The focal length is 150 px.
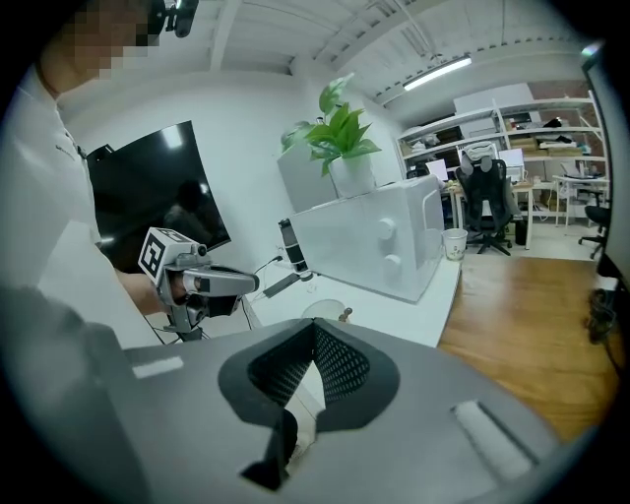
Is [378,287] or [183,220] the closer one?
[378,287]

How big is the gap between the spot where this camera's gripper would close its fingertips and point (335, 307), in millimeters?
165

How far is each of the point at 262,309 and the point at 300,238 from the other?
0.997 feet

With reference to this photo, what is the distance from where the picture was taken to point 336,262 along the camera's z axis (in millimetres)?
460

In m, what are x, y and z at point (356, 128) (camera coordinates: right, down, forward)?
(0.085, -0.253, 0.257)

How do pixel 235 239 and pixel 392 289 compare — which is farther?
pixel 235 239

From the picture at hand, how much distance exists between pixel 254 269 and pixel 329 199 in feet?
2.538

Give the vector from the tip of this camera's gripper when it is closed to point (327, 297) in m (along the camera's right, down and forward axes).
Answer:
(0.041, 0.097, 0.333)

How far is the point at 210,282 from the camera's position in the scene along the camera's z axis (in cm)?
17.6

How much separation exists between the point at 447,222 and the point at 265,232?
2.445 metres

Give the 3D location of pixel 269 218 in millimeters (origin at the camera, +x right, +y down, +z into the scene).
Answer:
(-385, -250, 1175)

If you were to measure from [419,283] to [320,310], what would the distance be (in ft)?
0.699

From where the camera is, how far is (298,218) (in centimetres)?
52.8

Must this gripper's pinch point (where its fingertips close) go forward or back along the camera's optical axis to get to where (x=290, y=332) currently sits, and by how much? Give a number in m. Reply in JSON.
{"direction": "back", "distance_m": 0.020}

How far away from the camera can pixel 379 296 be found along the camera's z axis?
1.179ft

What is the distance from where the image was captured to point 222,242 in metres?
0.670

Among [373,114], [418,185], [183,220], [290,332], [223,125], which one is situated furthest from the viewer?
[373,114]

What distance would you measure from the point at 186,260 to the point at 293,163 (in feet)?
3.473

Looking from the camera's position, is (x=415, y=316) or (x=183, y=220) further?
(x=183, y=220)

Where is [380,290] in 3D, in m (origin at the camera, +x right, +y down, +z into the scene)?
(0.164, 0.108, 0.353)

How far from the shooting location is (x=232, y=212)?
39.64 inches

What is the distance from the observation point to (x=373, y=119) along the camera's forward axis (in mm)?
2045

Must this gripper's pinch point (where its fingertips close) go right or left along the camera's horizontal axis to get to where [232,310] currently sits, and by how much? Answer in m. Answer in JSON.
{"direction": "left", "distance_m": 0.138}

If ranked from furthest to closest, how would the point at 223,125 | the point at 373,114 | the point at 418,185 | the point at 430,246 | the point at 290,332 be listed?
1. the point at 373,114
2. the point at 223,125
3. the point at 430,246
4. the point at 418,185
5. the point at 290,332

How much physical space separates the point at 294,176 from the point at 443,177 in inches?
91.82

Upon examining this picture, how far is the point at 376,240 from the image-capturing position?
303 millimetres

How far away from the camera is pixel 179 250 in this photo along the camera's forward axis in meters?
0.188
